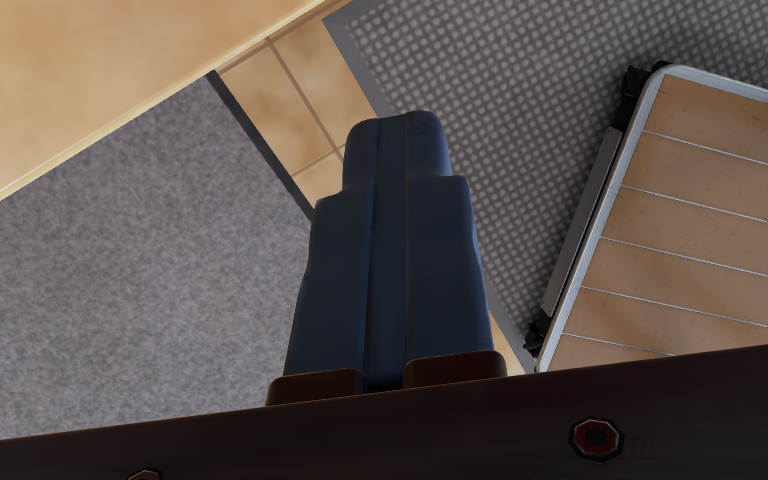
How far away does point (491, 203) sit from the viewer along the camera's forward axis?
3.954 feet

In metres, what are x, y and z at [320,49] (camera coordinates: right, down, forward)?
(-0.102, -0.305, 1.082)

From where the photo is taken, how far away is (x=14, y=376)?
3.998ft

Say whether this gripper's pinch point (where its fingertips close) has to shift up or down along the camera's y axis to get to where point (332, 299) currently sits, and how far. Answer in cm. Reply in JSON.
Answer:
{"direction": "down", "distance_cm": 2.4}

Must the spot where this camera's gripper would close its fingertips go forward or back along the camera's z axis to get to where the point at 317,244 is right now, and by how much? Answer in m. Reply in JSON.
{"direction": "back", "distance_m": 0.042}

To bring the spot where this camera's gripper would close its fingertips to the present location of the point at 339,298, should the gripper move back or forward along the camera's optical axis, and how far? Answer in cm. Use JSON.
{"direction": "back", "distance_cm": 5.5}

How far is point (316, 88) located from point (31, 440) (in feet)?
3.496

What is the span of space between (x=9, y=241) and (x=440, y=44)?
78.7cm

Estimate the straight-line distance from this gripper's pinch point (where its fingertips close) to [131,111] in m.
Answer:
0.097

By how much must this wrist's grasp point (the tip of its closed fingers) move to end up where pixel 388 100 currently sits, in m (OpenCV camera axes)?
(0.003, -0.215, 0.966)

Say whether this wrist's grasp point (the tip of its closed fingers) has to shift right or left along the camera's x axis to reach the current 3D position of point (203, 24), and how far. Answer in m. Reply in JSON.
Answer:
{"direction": "left", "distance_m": 0.057}

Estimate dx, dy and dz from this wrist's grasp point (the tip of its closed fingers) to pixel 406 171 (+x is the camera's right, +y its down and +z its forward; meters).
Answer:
(0.000, 0.003, -0.029)

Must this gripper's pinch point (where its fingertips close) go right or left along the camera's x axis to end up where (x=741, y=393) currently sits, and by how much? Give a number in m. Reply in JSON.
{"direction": "right", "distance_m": 0.027}

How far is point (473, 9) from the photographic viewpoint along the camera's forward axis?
108.3cm

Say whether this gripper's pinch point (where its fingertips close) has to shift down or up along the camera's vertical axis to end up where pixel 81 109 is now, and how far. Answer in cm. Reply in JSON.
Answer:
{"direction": "up", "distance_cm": 2.3}

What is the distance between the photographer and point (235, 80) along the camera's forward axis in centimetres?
108.4

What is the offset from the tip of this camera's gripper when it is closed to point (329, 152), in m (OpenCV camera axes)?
(-0.097, -0.132, 0.990)

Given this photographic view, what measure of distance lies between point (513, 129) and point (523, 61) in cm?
11.4

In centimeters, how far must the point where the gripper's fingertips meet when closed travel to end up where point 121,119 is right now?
9.9

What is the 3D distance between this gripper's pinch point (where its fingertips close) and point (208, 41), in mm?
83
